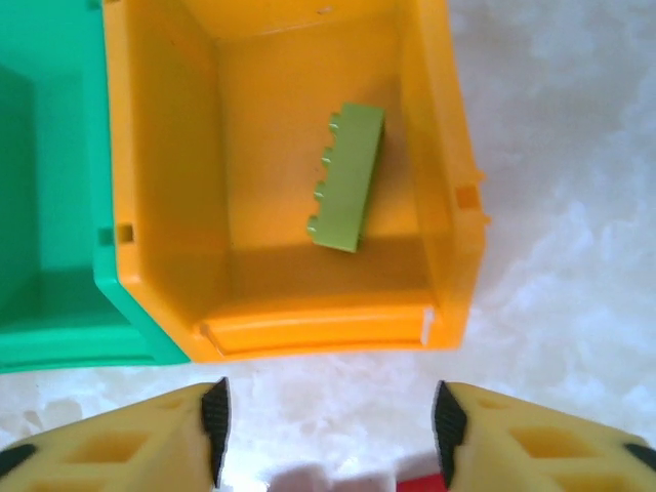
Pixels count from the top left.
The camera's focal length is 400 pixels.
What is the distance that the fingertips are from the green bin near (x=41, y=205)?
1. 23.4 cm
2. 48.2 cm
1
